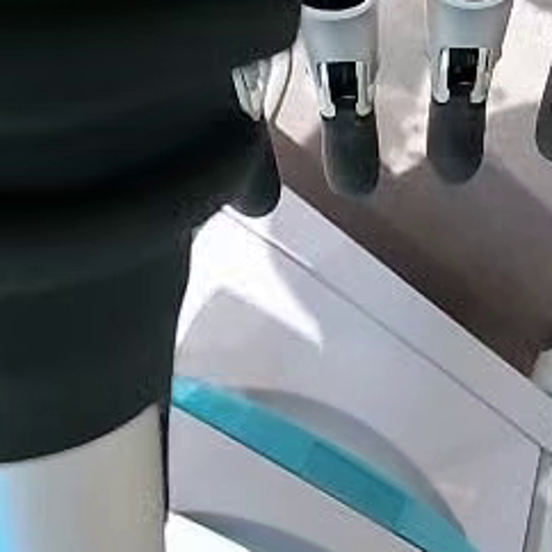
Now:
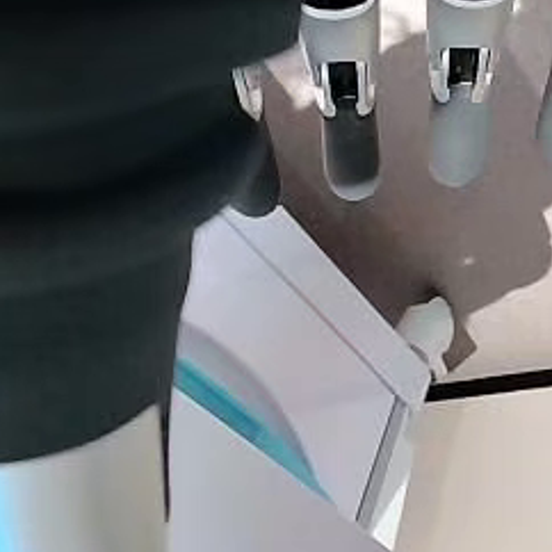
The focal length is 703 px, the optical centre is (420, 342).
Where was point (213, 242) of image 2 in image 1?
[342, 326]
